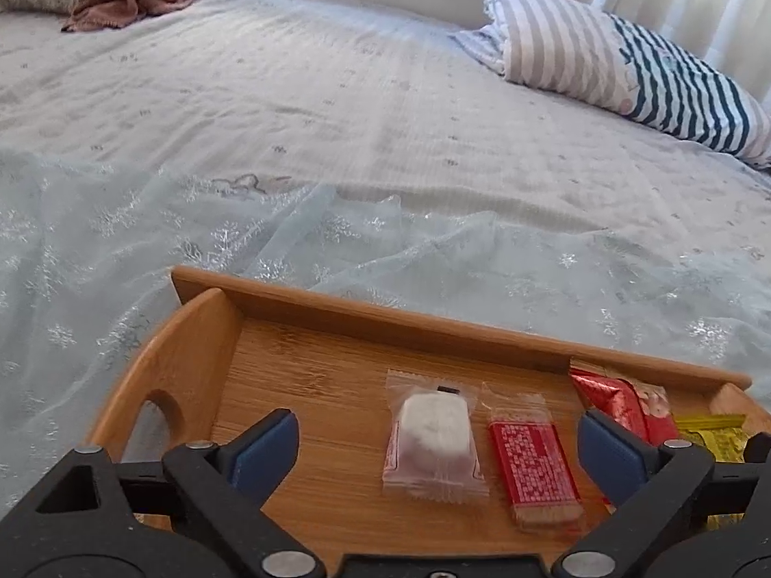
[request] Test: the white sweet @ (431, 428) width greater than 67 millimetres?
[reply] No
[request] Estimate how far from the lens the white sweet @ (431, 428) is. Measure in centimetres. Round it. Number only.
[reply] 21
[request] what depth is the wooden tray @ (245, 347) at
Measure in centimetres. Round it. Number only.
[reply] 24
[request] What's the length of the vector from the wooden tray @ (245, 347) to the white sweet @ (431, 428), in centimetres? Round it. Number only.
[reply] 10
